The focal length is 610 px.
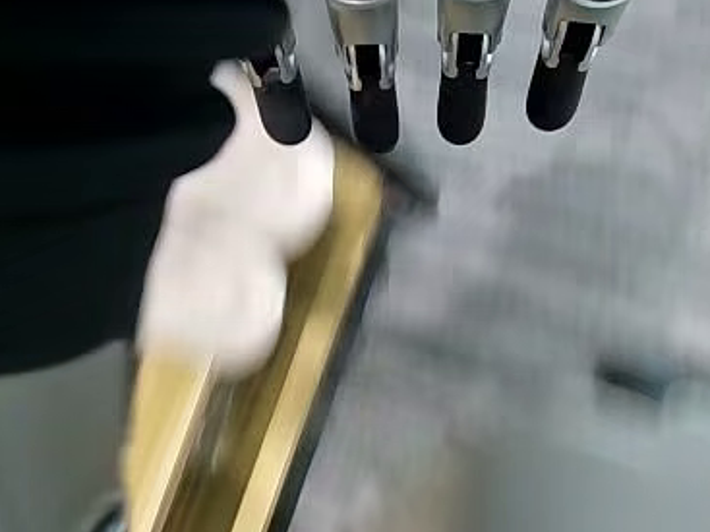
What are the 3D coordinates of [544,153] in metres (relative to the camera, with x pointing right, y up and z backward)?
(0.232, 0.138, -0.721)

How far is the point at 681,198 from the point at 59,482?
0.712m

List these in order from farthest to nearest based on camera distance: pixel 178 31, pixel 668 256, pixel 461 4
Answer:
pixel 668 256 > pixel 461 4 > pixel 178 31

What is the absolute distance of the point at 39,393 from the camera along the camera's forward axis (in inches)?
2.63

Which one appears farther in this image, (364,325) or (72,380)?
(364,325)

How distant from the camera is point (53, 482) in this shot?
2.93 inches

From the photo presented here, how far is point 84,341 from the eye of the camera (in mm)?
66

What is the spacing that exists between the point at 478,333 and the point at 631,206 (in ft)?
0.768

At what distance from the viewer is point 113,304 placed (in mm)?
66

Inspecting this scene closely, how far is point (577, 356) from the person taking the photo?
0.682 m

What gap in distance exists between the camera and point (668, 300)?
64.8cm

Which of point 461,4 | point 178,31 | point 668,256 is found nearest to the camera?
point 178,31

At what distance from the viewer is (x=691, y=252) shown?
2.112 ft

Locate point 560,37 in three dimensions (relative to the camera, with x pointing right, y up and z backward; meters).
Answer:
(0.047, 0.052, -0.132)

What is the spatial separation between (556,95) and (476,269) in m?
0.595

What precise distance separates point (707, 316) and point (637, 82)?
0.929 feet

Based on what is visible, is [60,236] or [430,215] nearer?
[60,236]

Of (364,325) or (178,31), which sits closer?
(178,31)

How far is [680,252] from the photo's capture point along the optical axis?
648mm

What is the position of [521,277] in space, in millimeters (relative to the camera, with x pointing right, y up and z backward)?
(200, -14, -717)

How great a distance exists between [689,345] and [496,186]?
0.284 metres

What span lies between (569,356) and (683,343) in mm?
123

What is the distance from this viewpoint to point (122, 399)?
0.075 metres
